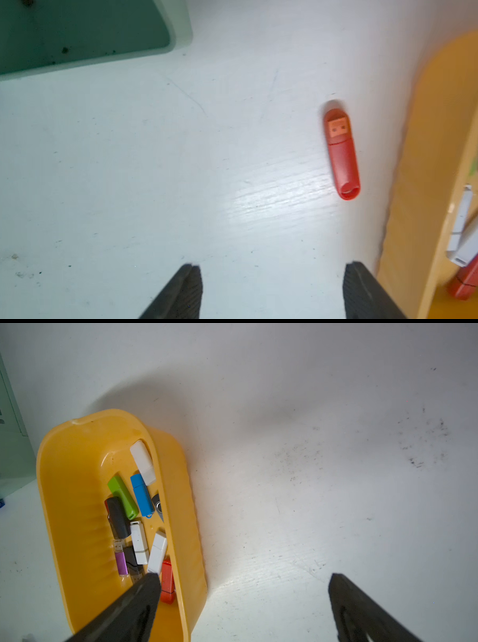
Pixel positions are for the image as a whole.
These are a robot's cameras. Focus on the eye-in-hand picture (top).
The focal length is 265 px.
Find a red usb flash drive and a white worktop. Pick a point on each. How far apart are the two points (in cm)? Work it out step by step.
Red usb flash drive: pixel (342, 154), depth: about 17.9 cm
White worktop: pixel (106, 199), depth: about 18.0 cm
Offset across the image: about 16.3 cm
Depth offset = 18.0 - 17.9 = 0.1 cm
Total distance = sqrt(offset across the image^2 + depth offset^2) = sqrt(16.3^2 + 0.1^2) = 16.3 cm
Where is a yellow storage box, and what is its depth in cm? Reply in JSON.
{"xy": [432, 121], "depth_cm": 15.0}
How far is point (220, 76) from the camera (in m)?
0.16
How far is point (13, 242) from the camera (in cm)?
18.3
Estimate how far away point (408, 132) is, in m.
0.18
